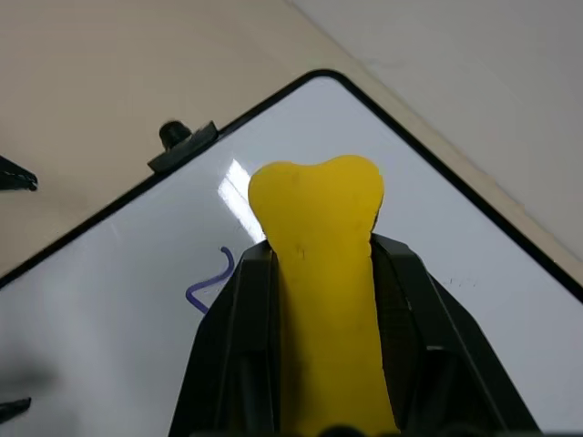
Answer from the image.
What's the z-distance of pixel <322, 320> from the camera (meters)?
0.085 m
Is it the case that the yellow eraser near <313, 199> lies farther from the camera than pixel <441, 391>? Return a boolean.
true
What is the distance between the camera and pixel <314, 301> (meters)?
0.086 m
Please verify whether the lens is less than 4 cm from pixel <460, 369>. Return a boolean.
false
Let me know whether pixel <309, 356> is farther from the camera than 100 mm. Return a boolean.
false
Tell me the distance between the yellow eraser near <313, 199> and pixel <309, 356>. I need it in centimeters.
3.8 cm
